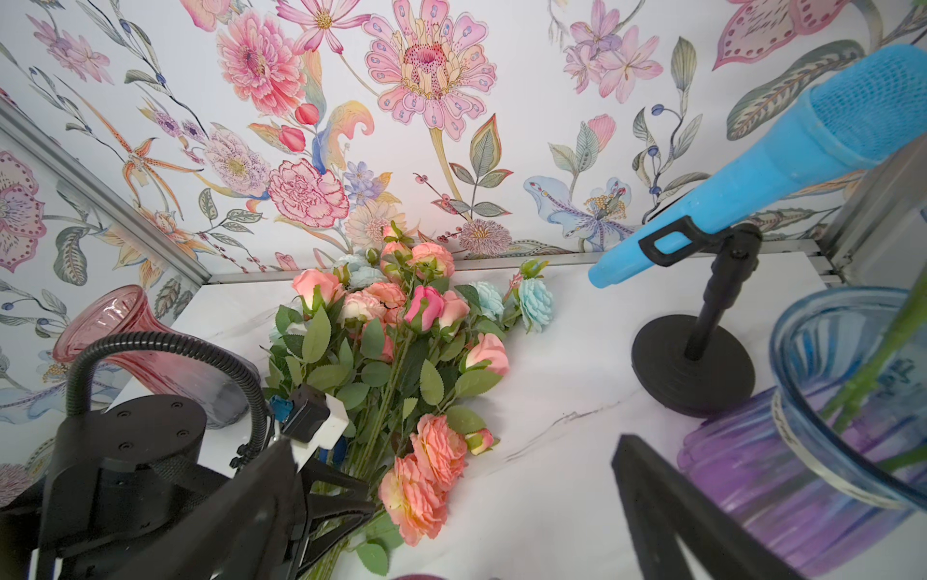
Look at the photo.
(1) Would cropping away the right half of this picture keep the part of the black stand at 690,361 in view?
Solution: no
(2) If the gripper shifted slightly left, as seen from its camera, would its distance to the mic become larger or smaller?
Solution: larger
